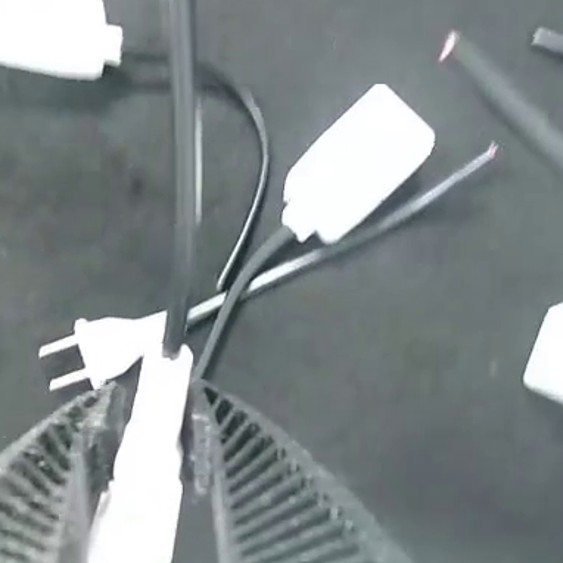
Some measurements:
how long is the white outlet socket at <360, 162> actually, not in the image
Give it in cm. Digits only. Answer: 6.1
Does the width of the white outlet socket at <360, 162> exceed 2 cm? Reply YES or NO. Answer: YES
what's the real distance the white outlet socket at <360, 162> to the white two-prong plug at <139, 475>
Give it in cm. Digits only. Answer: 16.1
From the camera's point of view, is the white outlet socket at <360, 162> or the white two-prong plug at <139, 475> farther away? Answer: white outlet socket
